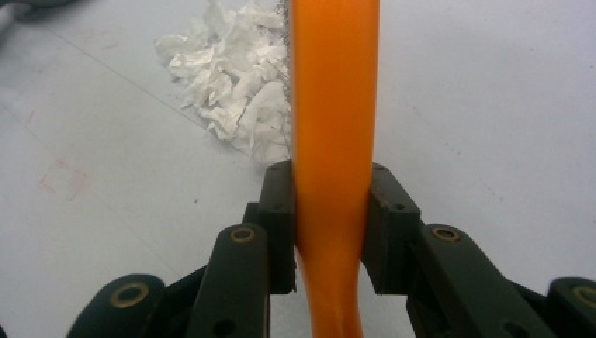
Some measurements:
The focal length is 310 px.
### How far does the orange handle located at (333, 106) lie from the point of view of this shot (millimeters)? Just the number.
79

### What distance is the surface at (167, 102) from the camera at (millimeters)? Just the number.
258

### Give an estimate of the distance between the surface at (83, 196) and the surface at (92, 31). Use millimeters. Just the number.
193

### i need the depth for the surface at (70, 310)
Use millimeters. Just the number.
209

